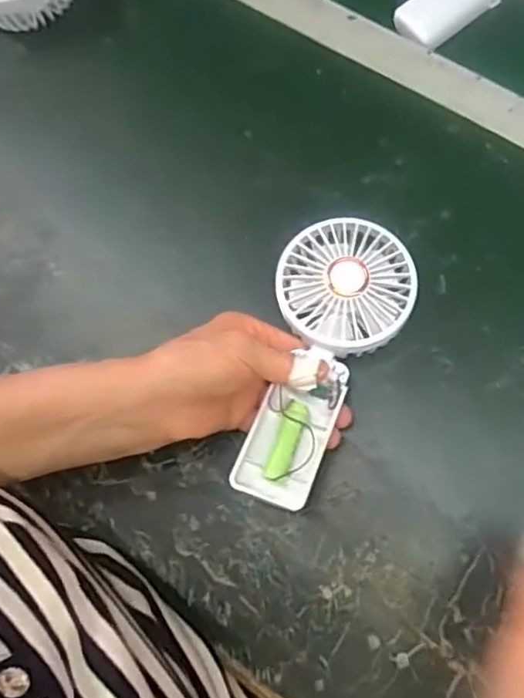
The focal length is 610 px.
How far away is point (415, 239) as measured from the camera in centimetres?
42.8

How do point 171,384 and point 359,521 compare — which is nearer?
point 171,384

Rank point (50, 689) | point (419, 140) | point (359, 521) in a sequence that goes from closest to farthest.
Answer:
point (50, 689)
point (359, 521)
point (419, 140)

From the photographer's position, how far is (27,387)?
1.223 ft

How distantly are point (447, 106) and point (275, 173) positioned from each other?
14.3 cm

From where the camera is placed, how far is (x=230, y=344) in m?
0.35

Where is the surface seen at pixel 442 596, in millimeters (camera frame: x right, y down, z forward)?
(107, 145, 361)

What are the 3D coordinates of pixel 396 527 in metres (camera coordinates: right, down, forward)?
(0.084, 0.109, 0.378)

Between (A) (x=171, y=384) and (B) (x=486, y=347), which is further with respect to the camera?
(B) (x=486, y=347)

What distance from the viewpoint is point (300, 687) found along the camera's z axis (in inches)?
14.36

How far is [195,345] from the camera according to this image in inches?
13.70

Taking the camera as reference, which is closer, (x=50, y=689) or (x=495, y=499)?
(x=50, y=689)

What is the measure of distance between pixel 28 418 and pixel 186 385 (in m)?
0.09

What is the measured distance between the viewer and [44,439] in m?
0.37

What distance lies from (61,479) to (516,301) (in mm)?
324

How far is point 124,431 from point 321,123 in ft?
0.88

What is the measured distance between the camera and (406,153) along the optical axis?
0.44m

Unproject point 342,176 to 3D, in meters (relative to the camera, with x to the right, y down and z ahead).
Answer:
(0.060, -0.130, 0.445)

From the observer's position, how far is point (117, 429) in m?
0.36

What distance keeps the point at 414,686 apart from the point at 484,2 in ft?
1.62

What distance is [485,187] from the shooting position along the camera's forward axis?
0.42 metres

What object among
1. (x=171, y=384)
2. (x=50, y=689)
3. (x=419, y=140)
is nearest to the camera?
(x=50, y=689)

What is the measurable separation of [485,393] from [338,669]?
0.19 meters
